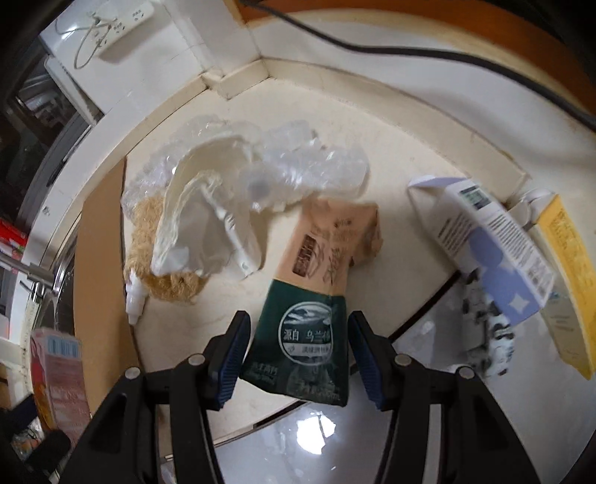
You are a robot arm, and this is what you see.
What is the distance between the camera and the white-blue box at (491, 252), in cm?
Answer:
Approximately 8.2 centimeters.
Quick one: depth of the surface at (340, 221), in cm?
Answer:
Approximately 12.0 centimeters.
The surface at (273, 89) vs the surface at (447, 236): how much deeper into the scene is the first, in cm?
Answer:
Approximately 16.3 centimeters.
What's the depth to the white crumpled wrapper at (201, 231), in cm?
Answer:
Approximately 10.9 centimeters.
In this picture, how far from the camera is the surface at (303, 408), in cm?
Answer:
Approximately 11.9 centimeters.
